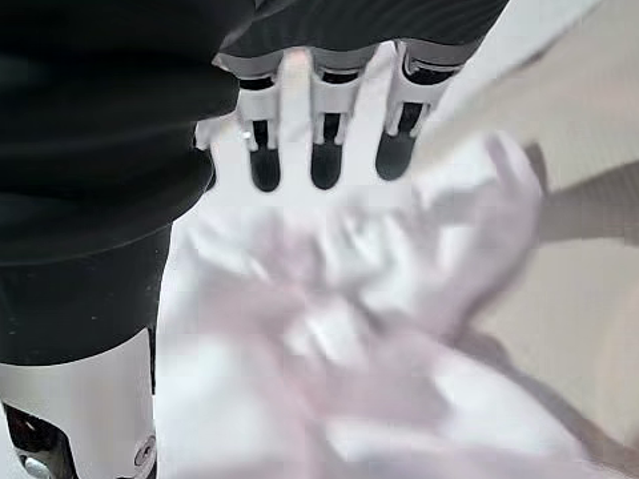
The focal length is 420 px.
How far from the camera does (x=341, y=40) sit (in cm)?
10.9

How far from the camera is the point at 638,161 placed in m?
0.208

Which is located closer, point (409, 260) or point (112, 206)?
point (112, 206)

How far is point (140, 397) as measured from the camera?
0.227 ft

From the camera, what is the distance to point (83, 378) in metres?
0.059

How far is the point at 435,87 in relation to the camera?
0.494 ft

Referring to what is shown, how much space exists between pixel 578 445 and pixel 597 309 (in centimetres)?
5.2

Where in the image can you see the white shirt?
(390,391)

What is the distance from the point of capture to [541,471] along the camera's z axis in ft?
0.389

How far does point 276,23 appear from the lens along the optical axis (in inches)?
3.94

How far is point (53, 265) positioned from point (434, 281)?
183 mm

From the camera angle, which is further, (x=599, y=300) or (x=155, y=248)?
(x=599, y=300)

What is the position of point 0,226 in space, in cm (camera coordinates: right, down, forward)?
(-3.6, -0.2, 4.3)

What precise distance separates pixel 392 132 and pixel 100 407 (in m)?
0.142

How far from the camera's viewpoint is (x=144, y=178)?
0.055 metres

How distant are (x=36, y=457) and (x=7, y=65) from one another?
62 mm

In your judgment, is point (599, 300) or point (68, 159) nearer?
point (68, 159)

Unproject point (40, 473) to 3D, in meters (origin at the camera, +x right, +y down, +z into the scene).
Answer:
(-0.050, 0.042, 0.065)
